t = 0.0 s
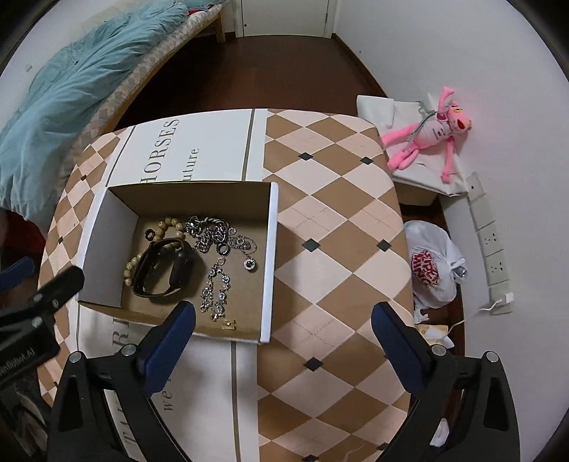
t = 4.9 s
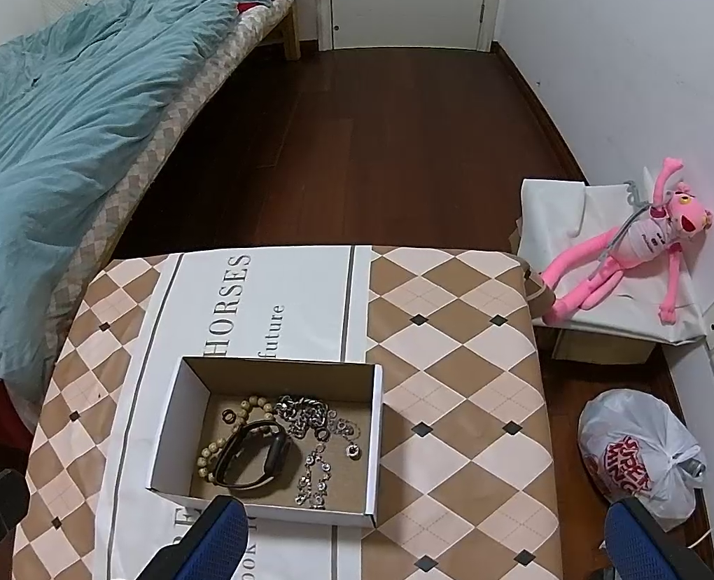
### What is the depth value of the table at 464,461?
About 345 millimeters

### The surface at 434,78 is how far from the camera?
About 1863 millimeters

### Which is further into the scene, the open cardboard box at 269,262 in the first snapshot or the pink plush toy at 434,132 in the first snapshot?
The pink plush toy

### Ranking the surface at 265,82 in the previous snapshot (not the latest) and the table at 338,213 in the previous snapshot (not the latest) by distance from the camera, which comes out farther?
The surface at 265,82 in the previous snapshot (not the latest)

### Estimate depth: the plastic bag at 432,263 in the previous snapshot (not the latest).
About 477 millimeters

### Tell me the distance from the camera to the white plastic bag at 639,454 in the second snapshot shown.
About 552 millimeters

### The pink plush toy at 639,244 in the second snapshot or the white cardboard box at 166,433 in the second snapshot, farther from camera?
The pink plush toy

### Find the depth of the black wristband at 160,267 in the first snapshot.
About 210 millimeters

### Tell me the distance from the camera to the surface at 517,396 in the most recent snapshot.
About 379 millimeters

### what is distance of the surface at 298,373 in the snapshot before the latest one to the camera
About 181 millimeters

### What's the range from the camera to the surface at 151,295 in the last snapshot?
About 499 millimeters

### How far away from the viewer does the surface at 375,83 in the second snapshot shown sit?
About 1831 millimeters

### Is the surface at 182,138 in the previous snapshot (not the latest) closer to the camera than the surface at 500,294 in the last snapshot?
Yes

